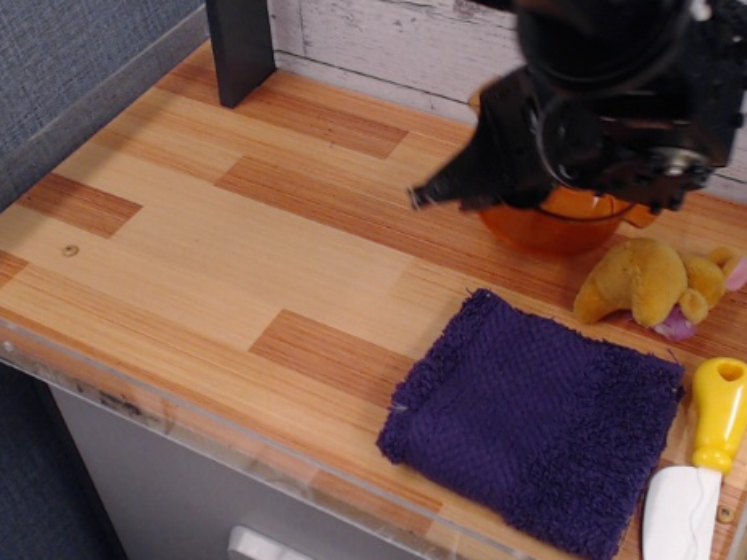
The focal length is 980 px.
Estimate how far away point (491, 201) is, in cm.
42.8
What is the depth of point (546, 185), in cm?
42.0
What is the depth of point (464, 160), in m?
0.41
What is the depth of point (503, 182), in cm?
41.4
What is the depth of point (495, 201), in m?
0.43
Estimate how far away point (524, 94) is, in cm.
38.3
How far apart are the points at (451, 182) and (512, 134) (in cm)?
3.2
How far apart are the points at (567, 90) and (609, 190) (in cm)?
4.3
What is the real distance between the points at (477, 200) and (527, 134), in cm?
5.5
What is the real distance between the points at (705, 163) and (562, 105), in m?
0.06
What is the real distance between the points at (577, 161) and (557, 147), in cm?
1.4
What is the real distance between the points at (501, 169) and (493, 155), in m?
0.007
